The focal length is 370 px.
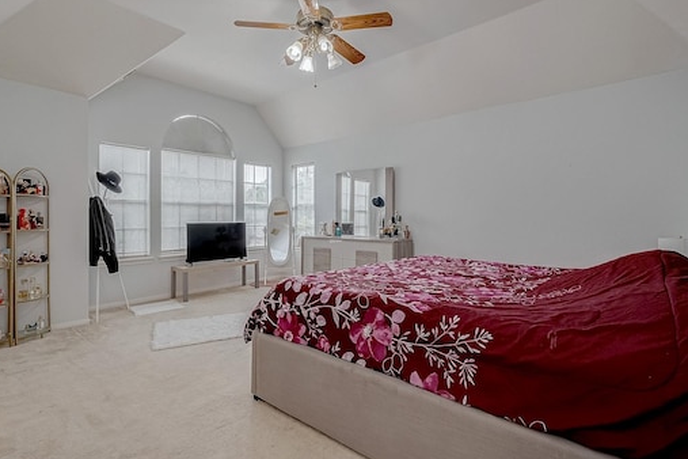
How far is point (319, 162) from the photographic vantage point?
646 centimetres

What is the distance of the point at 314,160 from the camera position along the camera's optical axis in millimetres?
6524

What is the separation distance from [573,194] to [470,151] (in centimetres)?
128

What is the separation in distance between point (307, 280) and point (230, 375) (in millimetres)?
1102

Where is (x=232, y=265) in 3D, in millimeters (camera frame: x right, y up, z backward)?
(-1741, -548, -5675)

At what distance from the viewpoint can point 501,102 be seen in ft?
14.5

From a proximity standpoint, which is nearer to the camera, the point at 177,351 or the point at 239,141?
the point at 177,351

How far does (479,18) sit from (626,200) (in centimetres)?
230

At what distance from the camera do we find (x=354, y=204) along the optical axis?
5.98 metres

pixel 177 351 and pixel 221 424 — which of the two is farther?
pixel 177 351

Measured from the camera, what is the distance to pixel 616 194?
378cm

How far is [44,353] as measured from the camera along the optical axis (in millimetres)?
3188

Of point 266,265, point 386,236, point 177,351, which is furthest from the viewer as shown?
point 266,265

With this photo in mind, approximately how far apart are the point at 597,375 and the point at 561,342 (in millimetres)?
143

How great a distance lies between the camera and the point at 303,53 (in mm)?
2922

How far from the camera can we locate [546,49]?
3.62m

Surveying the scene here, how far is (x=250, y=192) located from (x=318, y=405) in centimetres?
490

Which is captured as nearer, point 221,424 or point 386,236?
point 221,424

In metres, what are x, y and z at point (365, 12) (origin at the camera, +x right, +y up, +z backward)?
(0.20, 2.01, -3.33)

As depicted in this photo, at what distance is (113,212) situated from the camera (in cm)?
478

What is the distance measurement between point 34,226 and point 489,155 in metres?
5.11

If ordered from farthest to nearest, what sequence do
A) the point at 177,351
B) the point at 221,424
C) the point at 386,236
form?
the point at 386,236
the point at 177,351
the point at 221,424

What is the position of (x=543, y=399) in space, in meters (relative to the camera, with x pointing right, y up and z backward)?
(0.71, -0.61, -1.36)
